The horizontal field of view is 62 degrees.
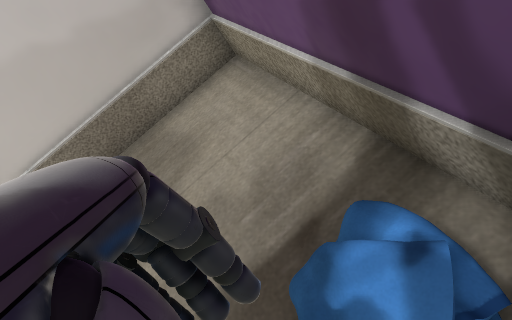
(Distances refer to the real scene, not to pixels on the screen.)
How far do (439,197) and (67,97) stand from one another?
51.6 centimetres

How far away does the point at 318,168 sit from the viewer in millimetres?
441

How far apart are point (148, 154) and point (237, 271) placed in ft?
1.61

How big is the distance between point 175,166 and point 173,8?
23.9 cm

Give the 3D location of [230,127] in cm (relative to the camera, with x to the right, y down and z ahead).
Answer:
(-3.4, -4.4, 57.3)

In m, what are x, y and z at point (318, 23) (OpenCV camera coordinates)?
(0.055, -0.119, 0.372)

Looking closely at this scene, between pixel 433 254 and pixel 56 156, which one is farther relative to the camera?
pixel 56 156

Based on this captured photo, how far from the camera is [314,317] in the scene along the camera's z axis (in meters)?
0.28

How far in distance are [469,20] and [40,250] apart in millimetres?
226

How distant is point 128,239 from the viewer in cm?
10.7

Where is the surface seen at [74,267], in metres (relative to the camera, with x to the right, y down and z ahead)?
(-0.034, 0.020, 0.079)

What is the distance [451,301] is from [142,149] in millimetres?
516

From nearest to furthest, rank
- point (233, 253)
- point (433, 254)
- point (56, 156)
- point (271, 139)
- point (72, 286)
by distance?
1. point (72, 286)
2. point (233, 253)
3. point (433, 254)
4. point (271, 139)
5. point (56, 156)

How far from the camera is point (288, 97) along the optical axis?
1.801ft

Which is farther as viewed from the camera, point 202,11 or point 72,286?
point 202,11

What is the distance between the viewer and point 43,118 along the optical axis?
61.4cm

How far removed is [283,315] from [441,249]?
0.15 meters

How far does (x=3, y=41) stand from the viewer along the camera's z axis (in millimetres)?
551

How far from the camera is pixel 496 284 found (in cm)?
26.5

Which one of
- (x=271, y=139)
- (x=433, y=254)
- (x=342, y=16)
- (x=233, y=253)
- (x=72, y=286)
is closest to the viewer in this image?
(x=72, y=286)

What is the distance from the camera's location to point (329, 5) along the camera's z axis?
33.1 cm

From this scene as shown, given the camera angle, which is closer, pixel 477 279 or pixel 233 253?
pixel 233 253

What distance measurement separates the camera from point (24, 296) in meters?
0.07
